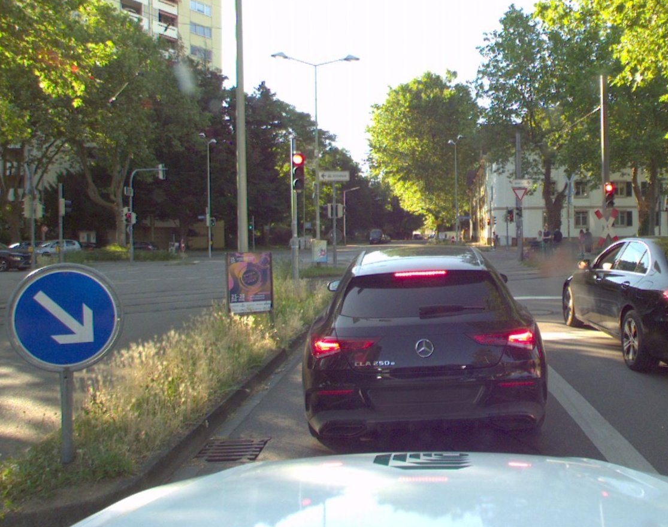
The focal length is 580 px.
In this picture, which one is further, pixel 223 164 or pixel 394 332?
pixel 223 164

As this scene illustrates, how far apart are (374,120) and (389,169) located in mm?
6121

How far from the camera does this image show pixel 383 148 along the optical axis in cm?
6417

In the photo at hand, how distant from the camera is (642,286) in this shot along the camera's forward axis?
5621 millimetres

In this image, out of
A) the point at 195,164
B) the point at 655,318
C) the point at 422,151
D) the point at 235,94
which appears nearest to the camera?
the point at 655,318

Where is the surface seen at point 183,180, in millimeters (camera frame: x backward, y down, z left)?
(-55589, -7672, 13336)

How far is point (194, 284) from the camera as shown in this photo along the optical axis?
20.2 meters

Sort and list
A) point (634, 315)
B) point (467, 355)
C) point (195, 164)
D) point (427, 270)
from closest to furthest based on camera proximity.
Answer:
point (467, 355) → point (427, 270) → point (634, 315) → point (195, 164)

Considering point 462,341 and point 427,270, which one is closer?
point 462,341

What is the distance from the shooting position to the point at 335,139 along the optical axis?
226ft

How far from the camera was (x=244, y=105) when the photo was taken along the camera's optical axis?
8.78 m

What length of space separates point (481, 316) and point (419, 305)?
41 centimetres

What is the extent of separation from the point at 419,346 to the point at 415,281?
0.66 meters

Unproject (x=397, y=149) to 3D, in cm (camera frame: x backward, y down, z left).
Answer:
(-6069, -1189, -711)

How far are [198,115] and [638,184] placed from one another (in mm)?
41838

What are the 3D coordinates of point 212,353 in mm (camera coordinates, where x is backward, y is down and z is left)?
(-5981, 859, 1138)

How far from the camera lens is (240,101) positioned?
869cm

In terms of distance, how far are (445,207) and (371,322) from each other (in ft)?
197

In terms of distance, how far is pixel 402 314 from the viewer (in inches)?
150

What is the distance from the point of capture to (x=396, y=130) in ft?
209

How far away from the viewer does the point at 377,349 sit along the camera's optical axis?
3752 millimetres

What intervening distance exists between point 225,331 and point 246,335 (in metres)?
0.51

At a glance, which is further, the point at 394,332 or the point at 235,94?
the point at 235,94
